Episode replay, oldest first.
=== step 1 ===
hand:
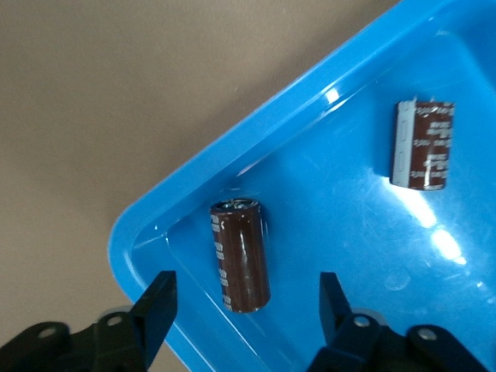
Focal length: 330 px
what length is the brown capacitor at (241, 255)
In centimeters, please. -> 6.5
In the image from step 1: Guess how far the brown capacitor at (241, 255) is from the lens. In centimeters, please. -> 18.3
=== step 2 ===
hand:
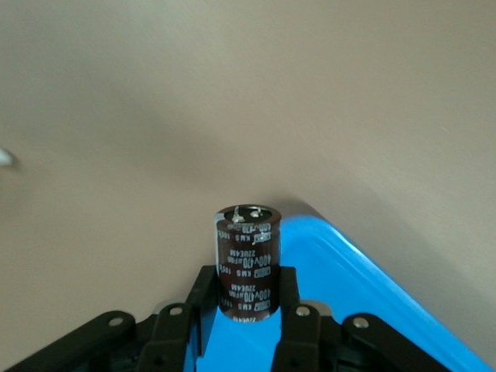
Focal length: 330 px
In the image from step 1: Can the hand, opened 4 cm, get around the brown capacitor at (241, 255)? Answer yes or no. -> yes
